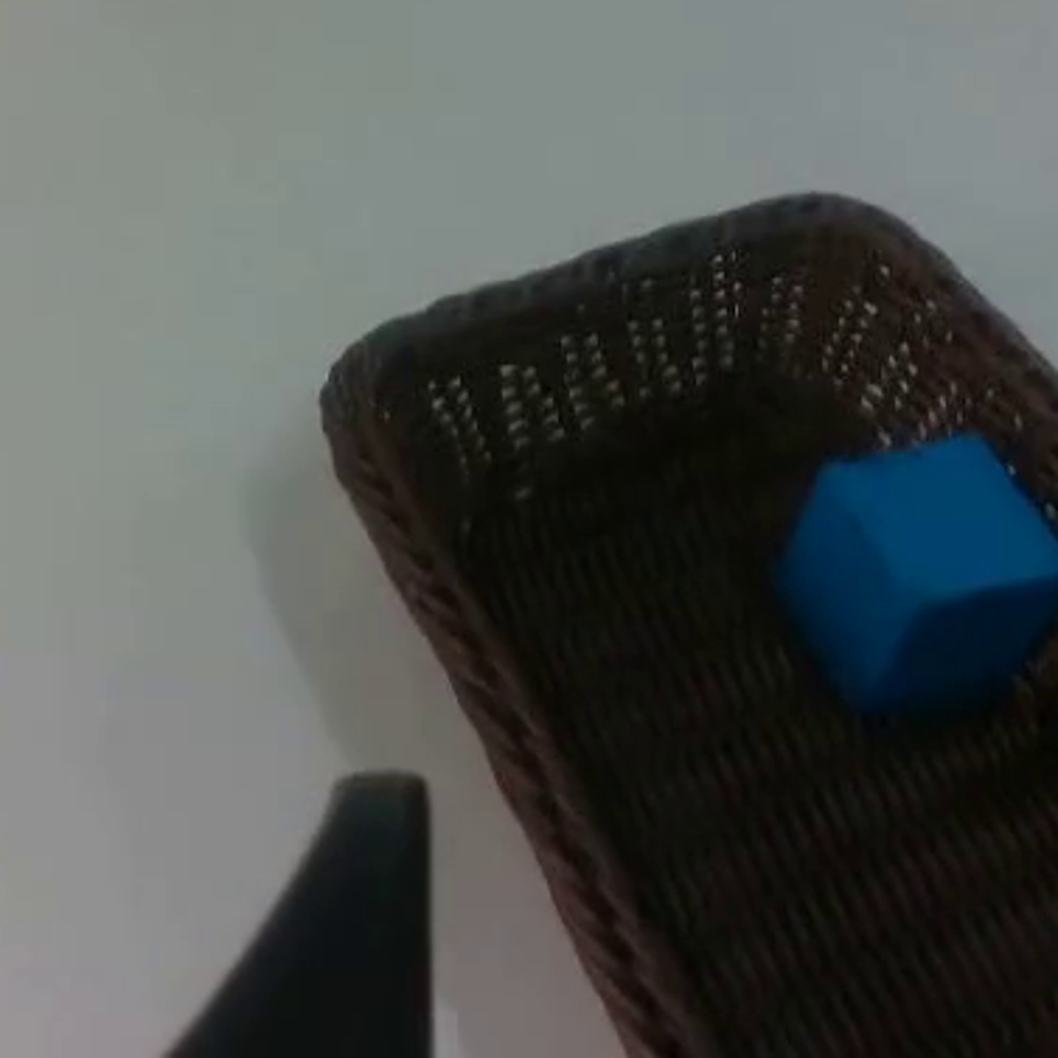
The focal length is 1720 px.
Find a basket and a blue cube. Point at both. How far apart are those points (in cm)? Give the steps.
Basket: at (456, 641), depth ≈ 42.8 cm
Blue cube: at (919, 573), depth ≈ 44.2 cm
Difference in the image plane ≈ 12.0 cm
Depth difference = 44.2 − 42.8 = 1.4 cm
Distance = √(difference in the image plane² + depth difference²) = √(12.0² + 1.4²) = 12.1 cm
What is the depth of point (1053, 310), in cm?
60.2
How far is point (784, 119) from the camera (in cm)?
67.7
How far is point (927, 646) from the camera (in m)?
0.451
